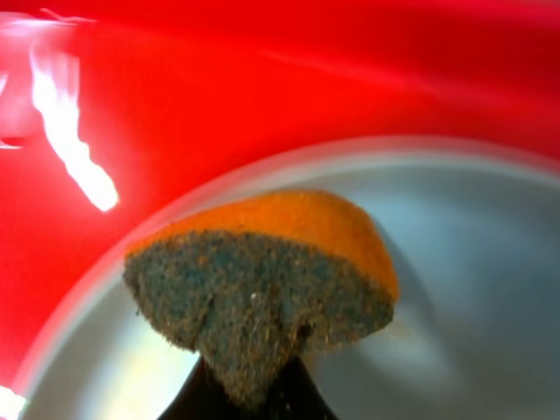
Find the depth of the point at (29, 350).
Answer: 9.1 cm
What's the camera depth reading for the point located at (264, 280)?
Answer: 6.7 cm
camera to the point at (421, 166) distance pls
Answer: 9.1 cm
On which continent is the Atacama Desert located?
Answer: The Atacama Desert is located in South America.
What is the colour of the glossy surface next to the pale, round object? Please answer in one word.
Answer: Red
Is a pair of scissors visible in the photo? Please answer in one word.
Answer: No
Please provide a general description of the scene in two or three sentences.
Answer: A mushroom-shaped object with an orange top and a rough, grey-brown underside and stem appears near dark gripper tips at the bottom edge of the photo. Behind it is a pale, round, dish-like object on a glossy red surface. The background is blurred, and bright reflections are visible on the left.
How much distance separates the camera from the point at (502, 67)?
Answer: 9.0 cm
